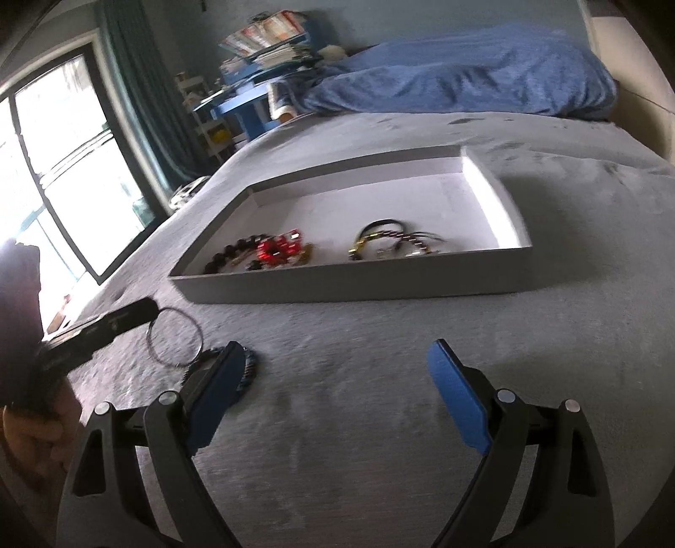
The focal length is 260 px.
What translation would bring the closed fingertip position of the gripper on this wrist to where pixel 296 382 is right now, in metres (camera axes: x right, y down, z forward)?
(-0.023, 0.024, 0.011)

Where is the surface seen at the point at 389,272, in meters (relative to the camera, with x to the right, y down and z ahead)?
(0.032, -0.002, 0.148)

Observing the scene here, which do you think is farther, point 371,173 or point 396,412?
point 371,173

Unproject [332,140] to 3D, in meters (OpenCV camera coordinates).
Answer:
(-0.004, -0.327, 0.563)

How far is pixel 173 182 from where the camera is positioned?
1618mm

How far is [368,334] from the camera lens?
152 millimetres

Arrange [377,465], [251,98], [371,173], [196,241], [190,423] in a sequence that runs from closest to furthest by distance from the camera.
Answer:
1. [190,423]
2. [377,465]
3. [196,241]
4. [371,173]
5. [251,98]

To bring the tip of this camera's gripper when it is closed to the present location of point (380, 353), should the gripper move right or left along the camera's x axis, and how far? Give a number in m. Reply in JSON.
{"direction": "right", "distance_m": 0.025}

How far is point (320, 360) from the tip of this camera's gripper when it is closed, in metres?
0.024

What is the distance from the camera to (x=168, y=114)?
1412mm

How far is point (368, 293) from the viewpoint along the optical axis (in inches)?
6.50

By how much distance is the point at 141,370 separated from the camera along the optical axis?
0.587 feet

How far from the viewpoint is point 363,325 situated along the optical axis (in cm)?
15.8

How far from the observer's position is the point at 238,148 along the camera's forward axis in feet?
6.012

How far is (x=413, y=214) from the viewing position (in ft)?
0.753

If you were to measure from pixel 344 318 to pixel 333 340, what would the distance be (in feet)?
0.058

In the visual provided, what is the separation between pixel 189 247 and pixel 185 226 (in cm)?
20.1

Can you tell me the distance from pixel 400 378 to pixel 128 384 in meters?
0.234

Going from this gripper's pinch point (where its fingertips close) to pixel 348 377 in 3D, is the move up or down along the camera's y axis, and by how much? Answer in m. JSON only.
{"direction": "down", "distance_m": 0.018}

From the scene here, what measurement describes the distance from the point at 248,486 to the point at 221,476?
1.9cm

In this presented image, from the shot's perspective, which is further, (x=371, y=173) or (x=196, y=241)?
(x=371, y=173)

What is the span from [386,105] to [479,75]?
1.212 ft

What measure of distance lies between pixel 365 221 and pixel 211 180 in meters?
0.553

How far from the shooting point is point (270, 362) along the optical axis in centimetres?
15.6

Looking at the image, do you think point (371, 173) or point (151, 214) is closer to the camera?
point (371, 173)

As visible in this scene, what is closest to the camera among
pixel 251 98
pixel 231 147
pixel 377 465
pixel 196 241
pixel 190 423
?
pixel 190 423

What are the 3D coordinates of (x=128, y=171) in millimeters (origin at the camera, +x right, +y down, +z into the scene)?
(-1610, -827, 1435)
